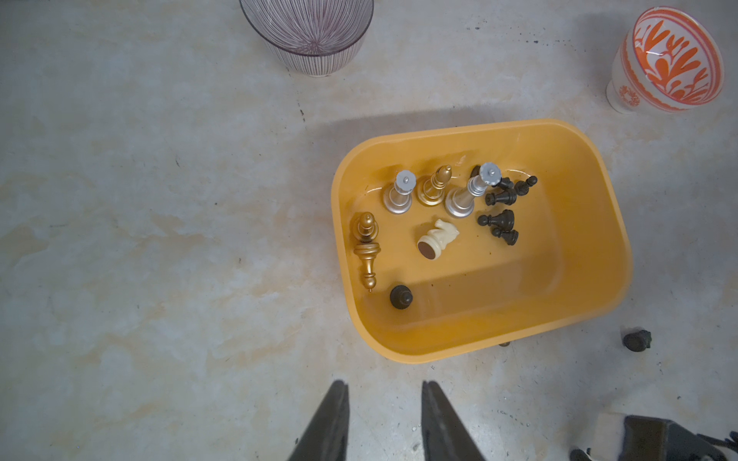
Question: Tell the distance of the fingers tips to the lone black pawn at 401,297. Give it in millimetres.
Answer: 142 mm

Question: Is the cream knight at 436,237 on the left or right of the gripper as seen in the photo?
Answer: right

Question: How far does the hand need to go straight ahead to be even with the cream knight at 436,237 (millimetres)?
Answer: 157 mm

